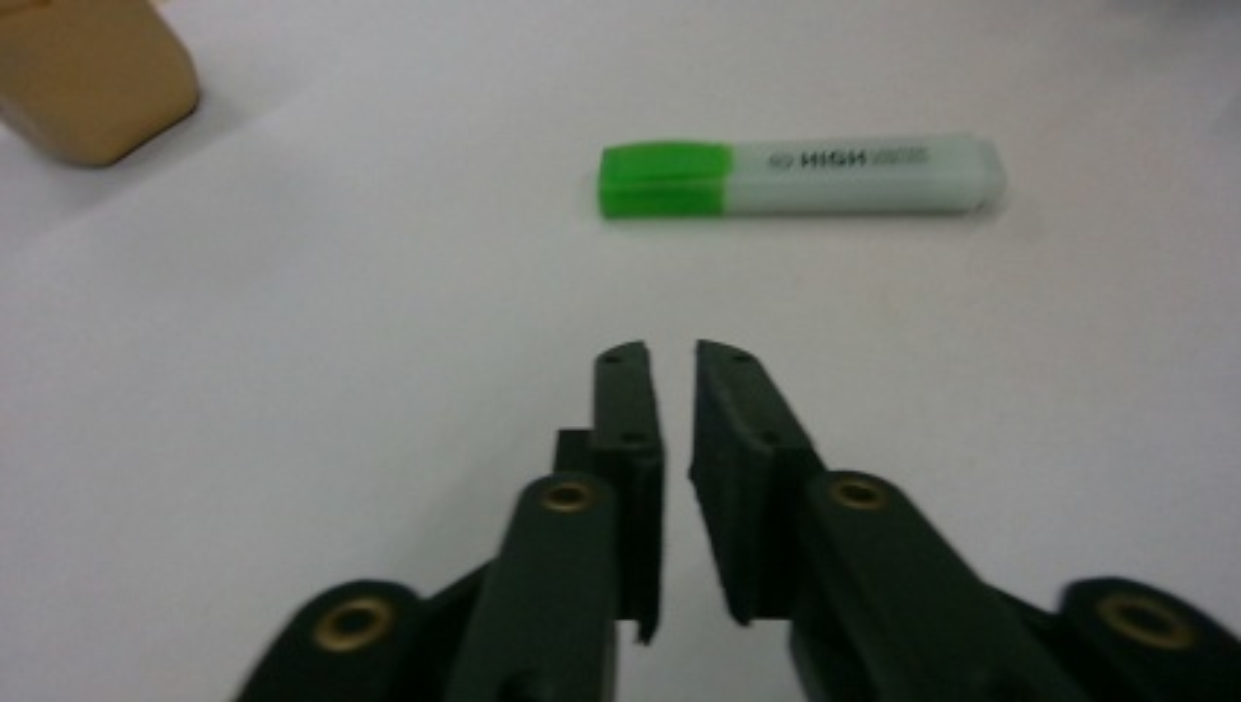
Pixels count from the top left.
What's your best estimate of how long the marker near 803,176 is (m)? Round it.
=> I'd say 0.13 m.
Can you tell how far the marker near 803,176 is from the camera (m)? Round it.
=> The marker near 803,176 sits about 0.20 m away.
For my lab report, what is the width of the marker near 803,176 (m)? Round it.
=> Approximately 0.02 m.
